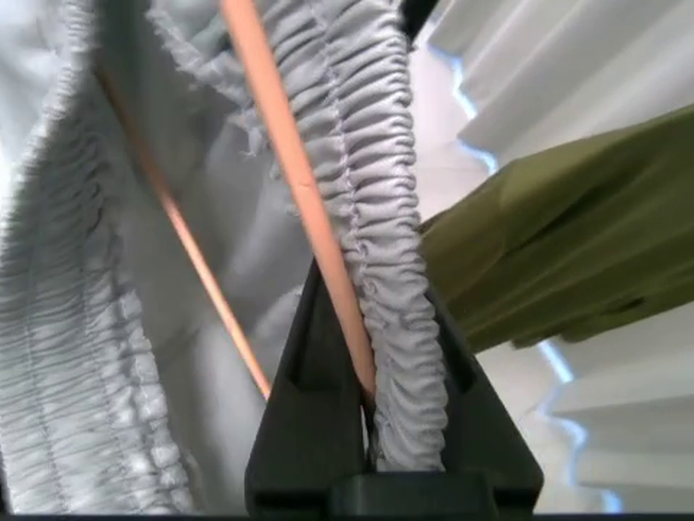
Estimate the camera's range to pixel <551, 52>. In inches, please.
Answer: 47.3
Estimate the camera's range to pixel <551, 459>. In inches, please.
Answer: 48.3
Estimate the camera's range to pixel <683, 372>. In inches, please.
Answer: 37.9
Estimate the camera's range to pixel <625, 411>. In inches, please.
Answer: 42.2
